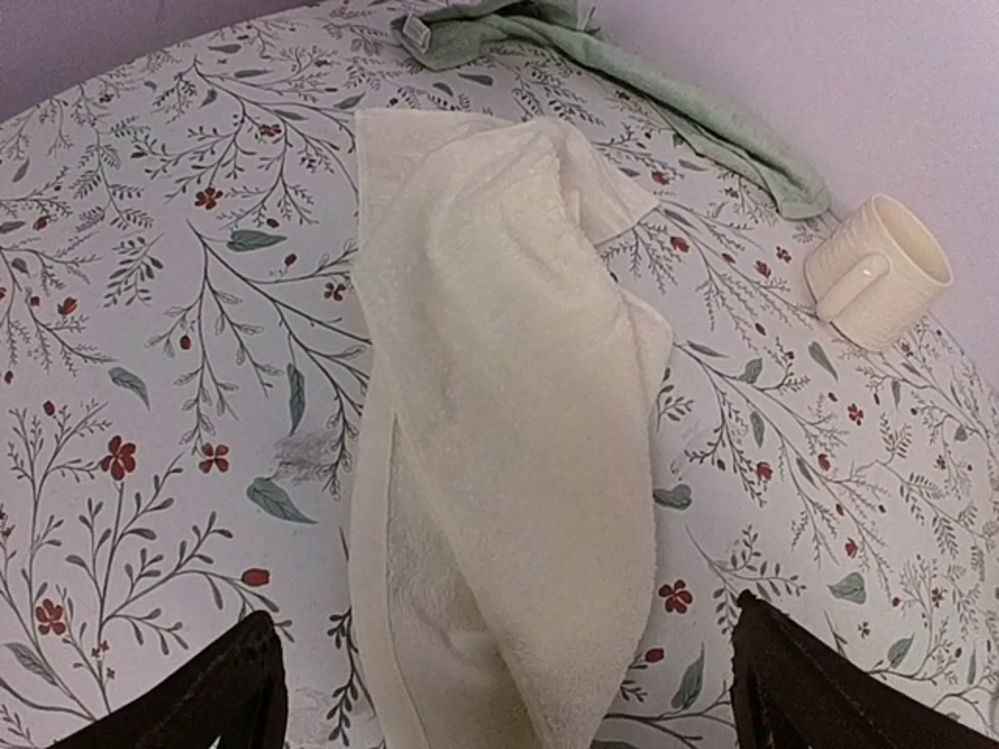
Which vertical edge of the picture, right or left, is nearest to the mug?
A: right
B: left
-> A
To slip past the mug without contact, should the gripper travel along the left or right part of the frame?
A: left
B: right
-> A
